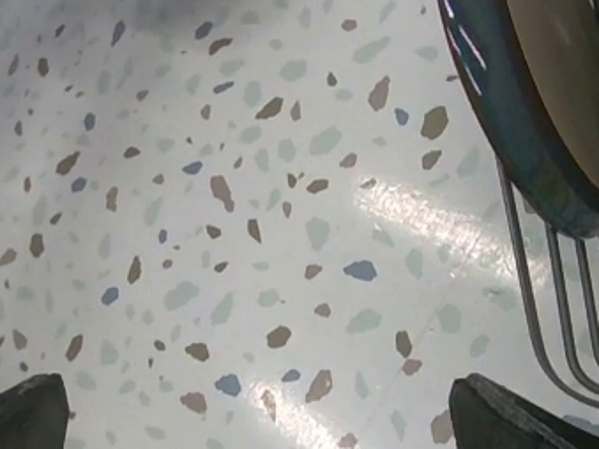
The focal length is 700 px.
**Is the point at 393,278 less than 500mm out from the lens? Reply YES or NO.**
YES

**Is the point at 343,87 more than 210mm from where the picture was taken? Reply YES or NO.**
YES

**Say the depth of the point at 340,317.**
378mm

